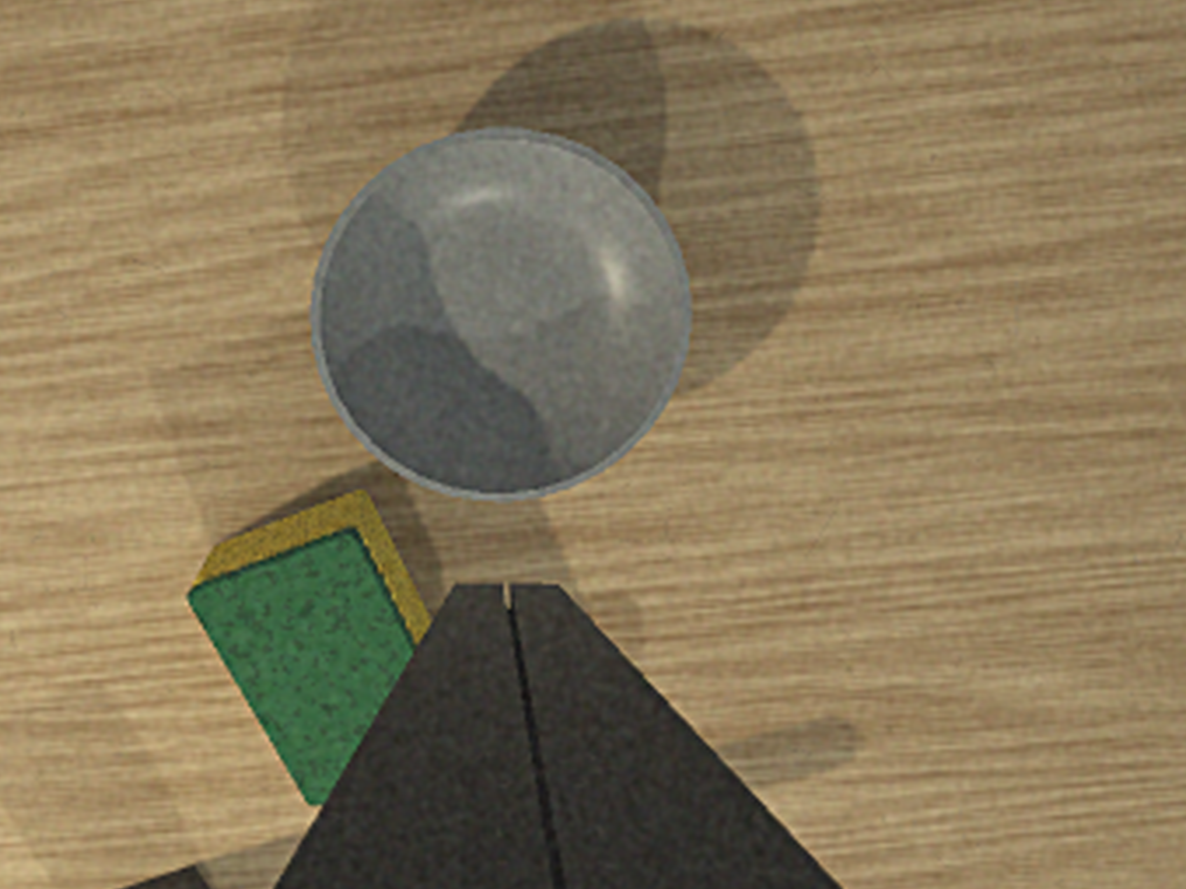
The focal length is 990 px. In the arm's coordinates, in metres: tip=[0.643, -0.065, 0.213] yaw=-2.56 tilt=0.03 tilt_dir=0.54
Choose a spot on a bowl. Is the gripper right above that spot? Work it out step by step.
Bowl: pixel (502, 313)
Spot straight below the gripper: (491, 315)
Offset right in the picture: about 0.004 m
Offset up in the picture: about 0.001 m
Picture right, in the arm's axes = (cos(yaw), sin(yaw)) = (cos(-2.56), sin(-2.56)) = (-0.836, -0.549)
Picture up, in the arm's axes = (-sin(yaw), cos(yaw)) = (0.549, -0.836)
Move = offset right * picture right + offset up * picture up = 0.004 * (-0.836, -0.549) + 0.001 * (0.549, -0.836) = (-0.003, -0.003) m
New position = tip + move = (0.643, -0.065) + (-0.003, -0.003) = (0.640, -0.068) m
Distance to move = sqrt((-0.003)^2 + (-0.003)^2) = 0.004 m
Lined up (within 0.02 m)? 0.004 < 0.02, so yes
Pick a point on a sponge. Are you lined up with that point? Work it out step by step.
Sponge: pixel (313, 631)
Spot straight below the gripper: (491, 315)
Offset right in the picture: about -0.058 m
Offset up in the picture: about -0.103 m
Picture right, in the arm's axes = (cos(yaw), sin(yaw)) = (cos(-2.56), sin(-2.56)) = (-0.836, -0.549)
Picture up, in the arm's axes = (-sin(yaw), cos(yaw)) = (0.549, -0.836)
Move = offset right * picture right + offset up * picture up = -0.058 * (-0.836, -0.549) + (-0.103) * (0.549, -0.836) = (-0.008, 0.118) m
New position = tip + move = (0.643, -0.065) + (-0.008, 0.118) = (0.635, 0.053) m
Distance to move = sqrt((-0.008)^2 + 0.118^2) = 0.118 m
Lined up (within 0.02 m)? 0.118 >= 0.02, so no
